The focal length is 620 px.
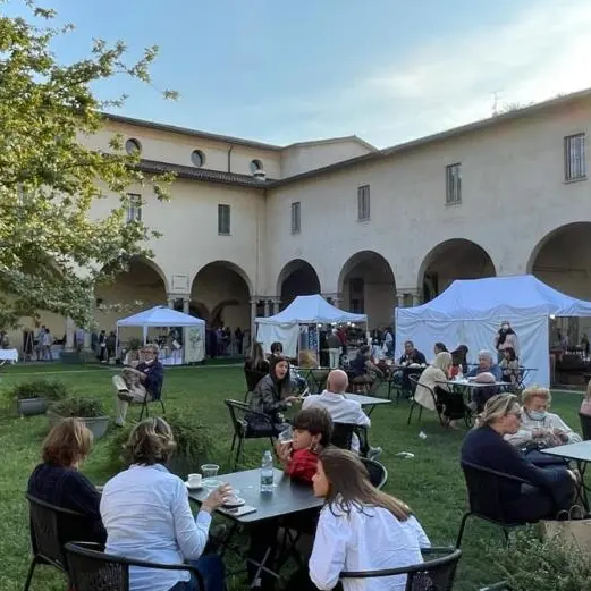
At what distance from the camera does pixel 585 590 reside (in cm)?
264

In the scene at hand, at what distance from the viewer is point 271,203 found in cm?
2927

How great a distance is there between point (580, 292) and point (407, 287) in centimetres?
711

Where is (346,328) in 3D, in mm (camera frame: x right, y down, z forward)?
(1939, 1251, 23663)

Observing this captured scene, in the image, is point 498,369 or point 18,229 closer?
point 18,229

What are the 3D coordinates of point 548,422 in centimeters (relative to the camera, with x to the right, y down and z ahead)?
(231, 116, 570)

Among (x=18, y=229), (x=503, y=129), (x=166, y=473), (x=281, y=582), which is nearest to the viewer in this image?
(x=166, y=473)

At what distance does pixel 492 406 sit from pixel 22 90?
710cm

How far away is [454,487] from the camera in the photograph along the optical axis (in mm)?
6100

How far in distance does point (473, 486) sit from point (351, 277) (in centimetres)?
2567

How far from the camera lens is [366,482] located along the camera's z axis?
2.53m

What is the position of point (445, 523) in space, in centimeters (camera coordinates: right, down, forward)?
(122, 186, 506)

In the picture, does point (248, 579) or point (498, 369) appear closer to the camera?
point (248, 579)

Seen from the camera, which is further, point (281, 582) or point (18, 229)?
point (18, 229)

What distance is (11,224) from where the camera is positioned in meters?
8.14

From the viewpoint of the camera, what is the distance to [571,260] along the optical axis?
24.1 meters

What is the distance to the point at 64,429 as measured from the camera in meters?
3.27

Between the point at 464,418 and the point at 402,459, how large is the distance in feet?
8.43

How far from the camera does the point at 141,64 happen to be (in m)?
10.0

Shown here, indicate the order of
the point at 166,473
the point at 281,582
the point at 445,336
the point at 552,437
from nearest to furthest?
the point at 166,473
the point at 281,582
the point at 552,437
the point at 445,336

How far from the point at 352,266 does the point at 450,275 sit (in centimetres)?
483

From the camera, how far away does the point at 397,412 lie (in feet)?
36.3

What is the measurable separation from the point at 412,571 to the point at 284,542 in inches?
63.5
